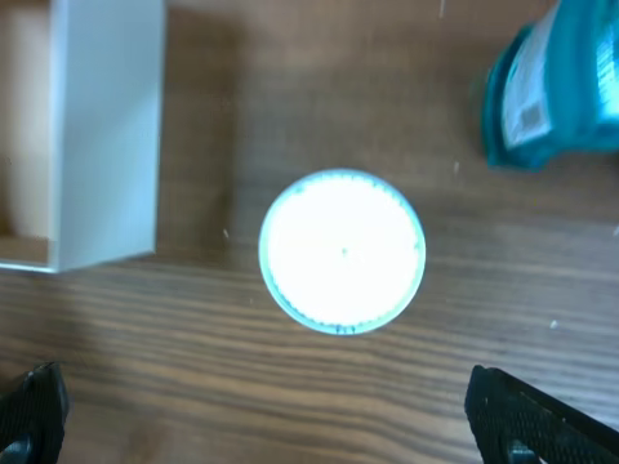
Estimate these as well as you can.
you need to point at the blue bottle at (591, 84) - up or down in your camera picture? Up
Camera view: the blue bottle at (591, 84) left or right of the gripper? Right
